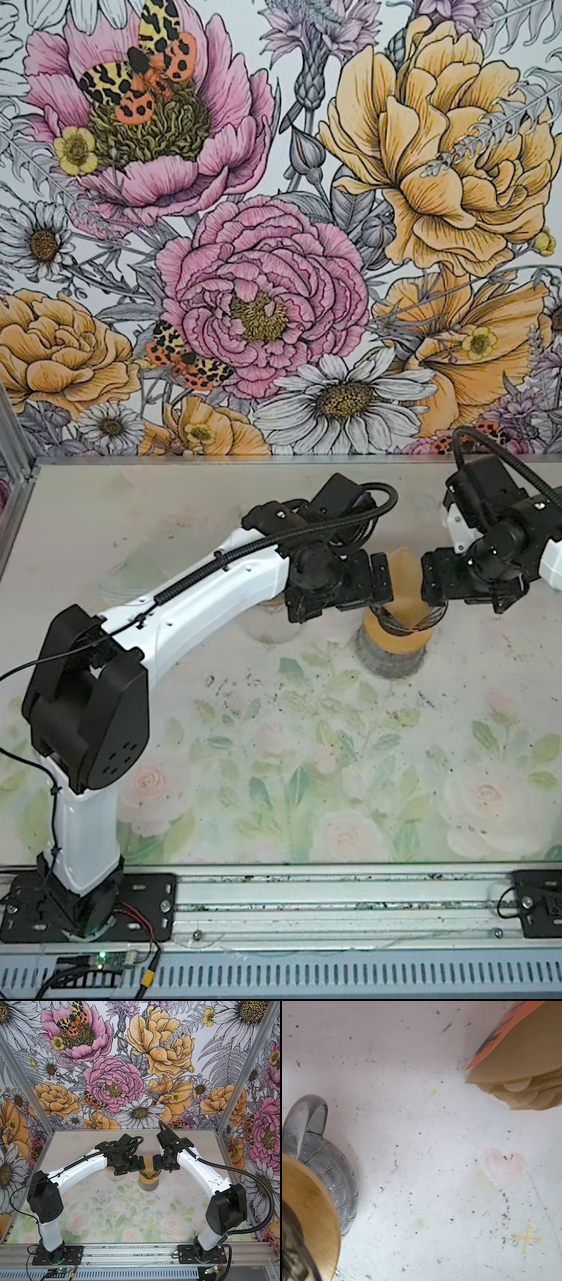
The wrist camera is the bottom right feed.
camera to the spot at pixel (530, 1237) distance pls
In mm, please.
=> Maybe 270 millimeters.
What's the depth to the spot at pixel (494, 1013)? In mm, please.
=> Close to 258 millimeters.
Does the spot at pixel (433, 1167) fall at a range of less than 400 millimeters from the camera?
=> yes
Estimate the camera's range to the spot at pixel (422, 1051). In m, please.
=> 0.249 meters.
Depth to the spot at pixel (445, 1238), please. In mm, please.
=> 258 millimeters from the camera.
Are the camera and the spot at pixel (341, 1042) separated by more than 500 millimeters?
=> no
